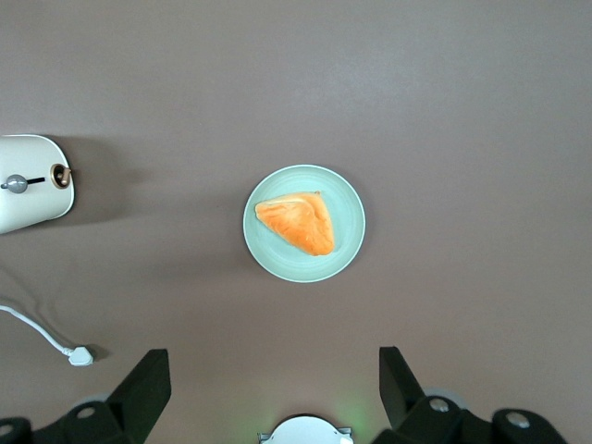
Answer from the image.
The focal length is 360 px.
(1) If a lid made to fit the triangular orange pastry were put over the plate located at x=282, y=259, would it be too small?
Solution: yes
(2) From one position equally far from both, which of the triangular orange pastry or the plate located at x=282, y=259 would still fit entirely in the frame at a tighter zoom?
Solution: the triangular orange pastry
